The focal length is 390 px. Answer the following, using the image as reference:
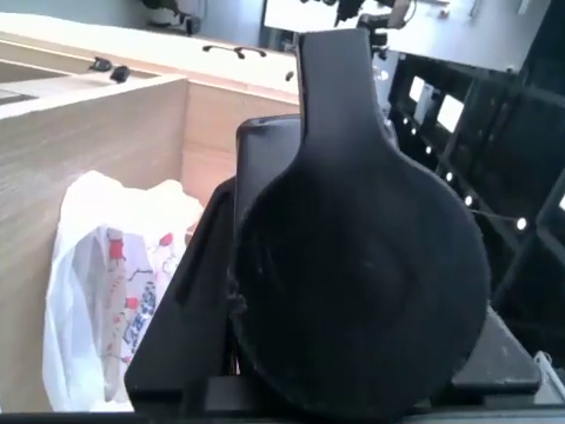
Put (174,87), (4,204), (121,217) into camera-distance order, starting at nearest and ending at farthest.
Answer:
1. (4,204)
2. (121,217)
3. (174,87)

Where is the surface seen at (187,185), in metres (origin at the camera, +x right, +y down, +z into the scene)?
(-0.202, -0.056, 0.805)

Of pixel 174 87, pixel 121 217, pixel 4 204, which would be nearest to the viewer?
pixel 4 204

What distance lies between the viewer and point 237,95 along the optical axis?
0.736 m

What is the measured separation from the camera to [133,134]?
53.5 cm

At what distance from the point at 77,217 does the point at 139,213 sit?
60mm

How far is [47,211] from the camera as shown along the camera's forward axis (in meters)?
0.378

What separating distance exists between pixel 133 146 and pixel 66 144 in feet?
0.533

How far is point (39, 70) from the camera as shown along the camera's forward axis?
0.703m

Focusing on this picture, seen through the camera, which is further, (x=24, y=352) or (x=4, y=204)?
(x=24, y=352)

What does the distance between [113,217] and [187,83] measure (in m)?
0.425

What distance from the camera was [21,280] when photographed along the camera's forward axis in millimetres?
365

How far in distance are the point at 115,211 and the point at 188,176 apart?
43.1 cm

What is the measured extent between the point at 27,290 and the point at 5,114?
0.592 ft

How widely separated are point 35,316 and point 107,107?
0.249m

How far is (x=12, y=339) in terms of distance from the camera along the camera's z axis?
370mm

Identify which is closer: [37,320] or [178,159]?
[37,320]

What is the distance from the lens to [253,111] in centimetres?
74.0

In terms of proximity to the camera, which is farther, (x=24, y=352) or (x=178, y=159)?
(x=178, y=159)

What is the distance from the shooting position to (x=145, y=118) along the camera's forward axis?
0.564 metres

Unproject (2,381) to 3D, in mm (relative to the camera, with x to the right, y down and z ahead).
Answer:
(-280, 169, 370)

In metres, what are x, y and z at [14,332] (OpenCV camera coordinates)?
(-0.269, 0.121, 0.371)

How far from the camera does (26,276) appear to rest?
370 mm
